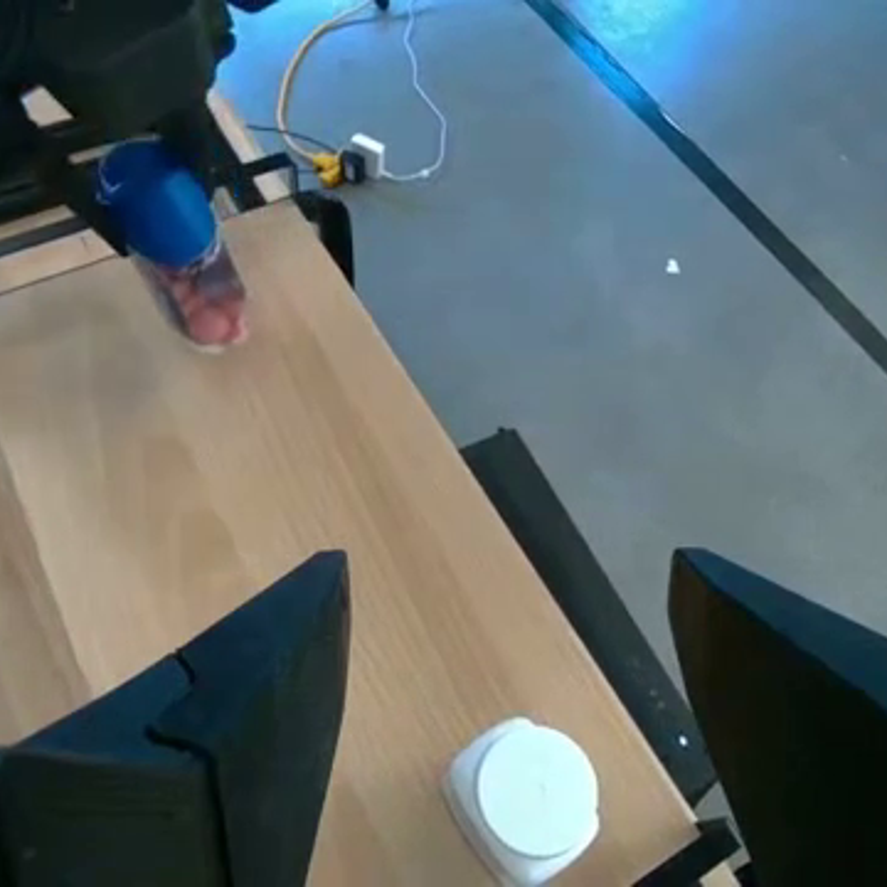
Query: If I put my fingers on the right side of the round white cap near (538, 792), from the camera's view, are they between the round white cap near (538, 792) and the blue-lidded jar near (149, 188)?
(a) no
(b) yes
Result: (a) no
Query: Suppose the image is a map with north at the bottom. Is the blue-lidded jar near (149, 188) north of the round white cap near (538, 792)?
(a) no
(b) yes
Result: (a) no
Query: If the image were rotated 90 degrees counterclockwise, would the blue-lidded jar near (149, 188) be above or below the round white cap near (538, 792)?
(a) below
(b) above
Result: (a) below
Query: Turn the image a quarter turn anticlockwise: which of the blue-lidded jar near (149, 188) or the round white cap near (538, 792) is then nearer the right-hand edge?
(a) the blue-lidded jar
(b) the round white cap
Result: (b) the round white cap
